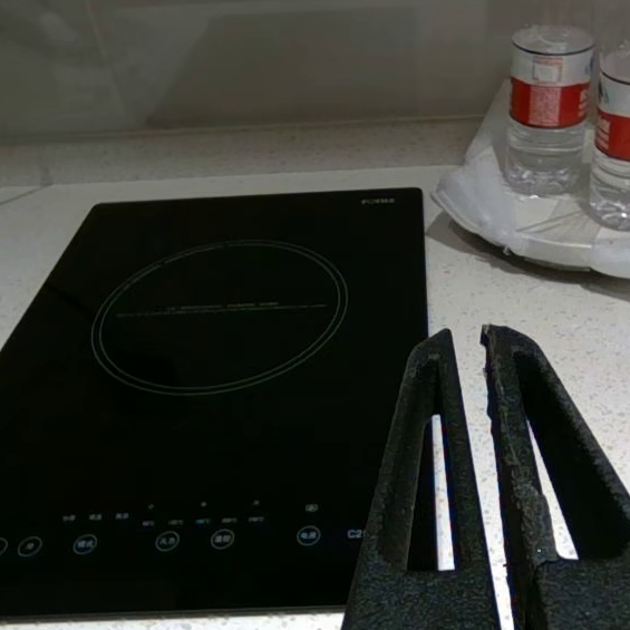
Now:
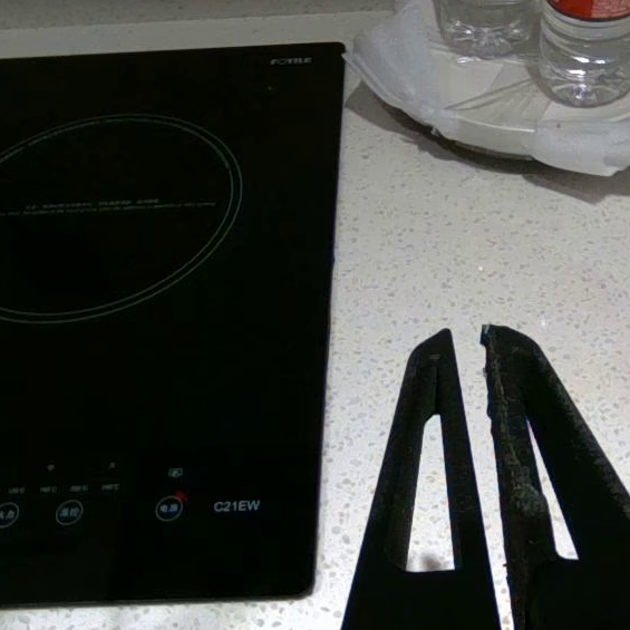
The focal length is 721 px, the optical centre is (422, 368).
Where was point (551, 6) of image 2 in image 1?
[601, 152]
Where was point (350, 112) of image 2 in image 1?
[431, 239]
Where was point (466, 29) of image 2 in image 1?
[524, 174]
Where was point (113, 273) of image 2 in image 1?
[244, 358]
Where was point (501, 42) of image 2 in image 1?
[554, 184]
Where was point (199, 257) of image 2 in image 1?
[315, 345]
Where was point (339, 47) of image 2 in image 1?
[417, 191]
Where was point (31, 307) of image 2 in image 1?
[177, 383]
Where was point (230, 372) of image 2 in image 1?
[350, 432]
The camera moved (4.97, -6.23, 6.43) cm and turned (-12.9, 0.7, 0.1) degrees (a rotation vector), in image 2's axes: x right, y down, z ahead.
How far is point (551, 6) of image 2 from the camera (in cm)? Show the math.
Same point in image 1: (601, 152)
Lens distortion: small
With the camera's turn undone = (601, 152) rotated by (12.9, -0.7, -0.1) degrees = (609, -41)
Parallax in x = 609 - 551 = 58 px
Pixels from centre = 609 - 422 = 187 px
Depth = (focal length · move right - pixels from centre · move ahead) / parallax = (721 · 4.97 - 187 · 6.43) / 58 = (3583.37 - 1202.41) / 58 = 2380.96 / 58 = 41.1 cm
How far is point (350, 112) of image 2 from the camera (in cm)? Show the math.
Same point in image 1: (431, 239)
Lens distortion: small
With the camera's turn undone = (431, 239) rotated by (12.9, -0.7, -0.1) degrees = (422, 61)
Parallax in x = 422 - 350 = 72 px
Pixels from centre = 422 - 422 = 0 px
Depth = (focal length · move right - pixels from centre · move ahead) / parallax = (721 · 4.97 - 0 · 6.43) / 72 = (3583.37 - 0) / 72 = 3583.37 / 72 = 49.8 cm
